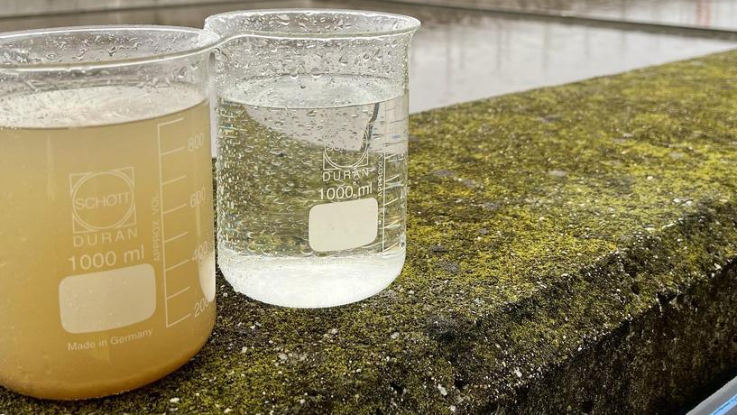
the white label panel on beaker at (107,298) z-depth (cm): 47.9
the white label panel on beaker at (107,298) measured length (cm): 3.9
